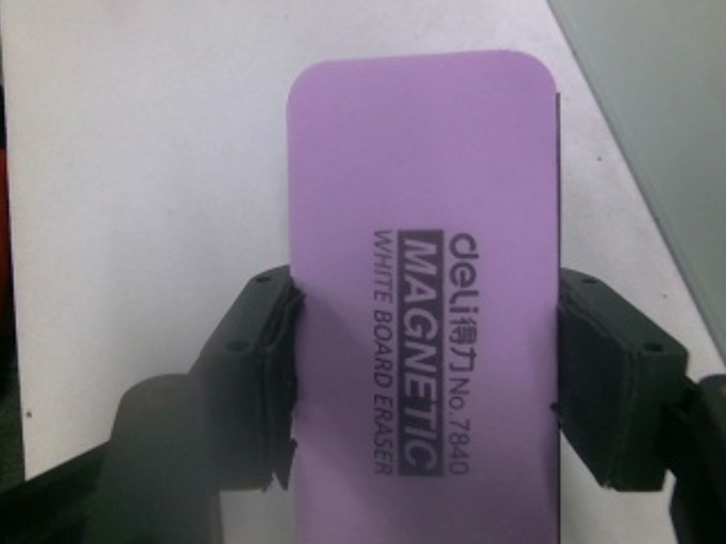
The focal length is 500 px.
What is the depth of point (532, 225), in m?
0.079
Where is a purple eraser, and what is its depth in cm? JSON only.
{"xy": [425, 209], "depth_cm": 8.0}
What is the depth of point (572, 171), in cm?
14.5
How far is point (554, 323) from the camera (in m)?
0.080
